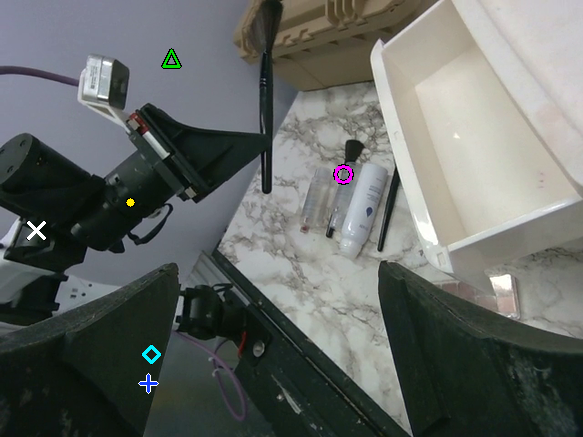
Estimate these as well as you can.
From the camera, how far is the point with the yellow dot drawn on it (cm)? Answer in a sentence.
The point with the yellow dot drawn on it sits 33.8 cm from the camera.
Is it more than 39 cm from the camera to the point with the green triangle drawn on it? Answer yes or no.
Yes.
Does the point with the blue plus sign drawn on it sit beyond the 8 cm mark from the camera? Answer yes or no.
Yes.
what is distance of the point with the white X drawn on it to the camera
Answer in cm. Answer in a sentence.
The camera sees the point with the white X drawn on it at a depth of 34.5 cm.
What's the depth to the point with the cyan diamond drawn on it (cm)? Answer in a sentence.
In this image, the depth of the point with the cyan diamond drawn on it is roughly 11.6 cm.
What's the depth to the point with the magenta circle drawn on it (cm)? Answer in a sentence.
The point with the magenta circle drawn on it is at a depth of 62.2 cm.
